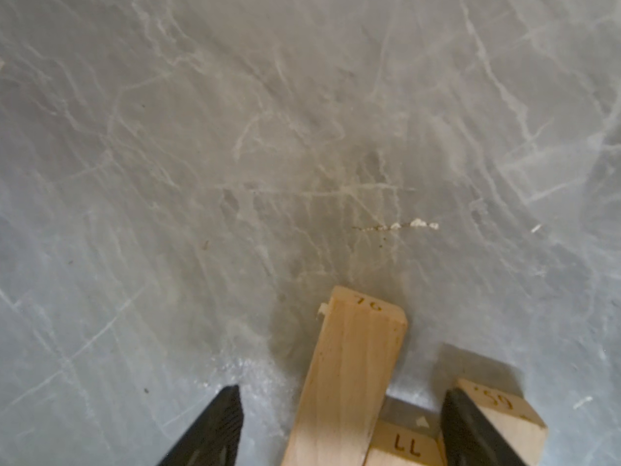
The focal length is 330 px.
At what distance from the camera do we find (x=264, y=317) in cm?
11.9

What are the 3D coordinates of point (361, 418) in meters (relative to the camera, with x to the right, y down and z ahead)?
(0.016, 0.054, 0.104)

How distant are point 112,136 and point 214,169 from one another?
38mm

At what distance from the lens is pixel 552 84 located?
0.318 feet

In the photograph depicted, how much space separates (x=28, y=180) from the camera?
126mm

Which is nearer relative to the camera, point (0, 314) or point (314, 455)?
point (314, 455)

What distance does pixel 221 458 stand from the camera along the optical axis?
96mm

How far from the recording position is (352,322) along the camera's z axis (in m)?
0.100

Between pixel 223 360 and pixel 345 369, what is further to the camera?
pixel 223 360

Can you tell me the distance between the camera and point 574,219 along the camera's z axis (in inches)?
3.95

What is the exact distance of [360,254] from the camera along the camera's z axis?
0.112m

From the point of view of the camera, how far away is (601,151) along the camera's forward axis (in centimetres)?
9.7

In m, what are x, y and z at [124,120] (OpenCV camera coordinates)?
(-0.064, -0.037, 0.118)

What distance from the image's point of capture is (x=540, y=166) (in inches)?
3.94

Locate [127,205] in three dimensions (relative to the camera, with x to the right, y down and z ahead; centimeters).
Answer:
(-6.4, -0.9, 12.2)

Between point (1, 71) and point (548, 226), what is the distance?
0.194m

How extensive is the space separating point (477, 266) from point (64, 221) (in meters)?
0.146

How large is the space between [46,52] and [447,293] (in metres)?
0.158

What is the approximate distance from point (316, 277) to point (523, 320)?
0.232 ft
